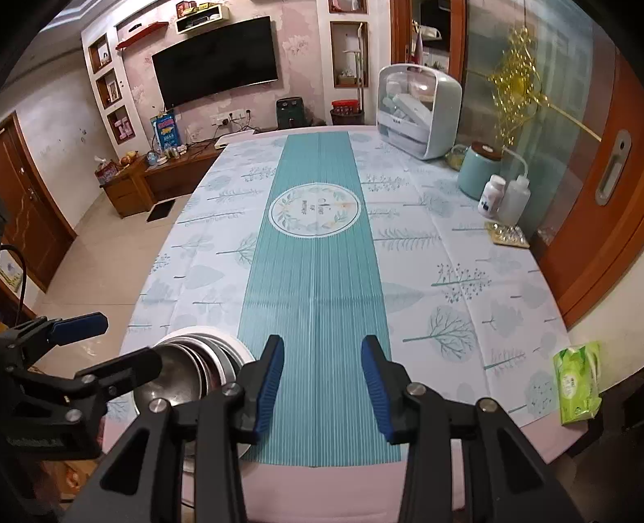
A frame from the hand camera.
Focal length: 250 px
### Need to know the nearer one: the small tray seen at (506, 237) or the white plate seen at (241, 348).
white plate

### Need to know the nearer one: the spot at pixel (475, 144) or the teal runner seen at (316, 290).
teal runner seen at (316, 290)

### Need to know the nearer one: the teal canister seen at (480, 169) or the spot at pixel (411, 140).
teal canister seen at (480, 169)

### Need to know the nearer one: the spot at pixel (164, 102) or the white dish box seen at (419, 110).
white dish box seen at (419, 110)

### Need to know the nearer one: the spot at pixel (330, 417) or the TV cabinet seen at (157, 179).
spot at pixel (330, 417)

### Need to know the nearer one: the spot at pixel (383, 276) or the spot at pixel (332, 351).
spot at pixel (332, 351)

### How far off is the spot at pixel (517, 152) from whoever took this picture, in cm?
47.7

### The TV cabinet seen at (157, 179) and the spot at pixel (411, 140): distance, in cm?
226.3

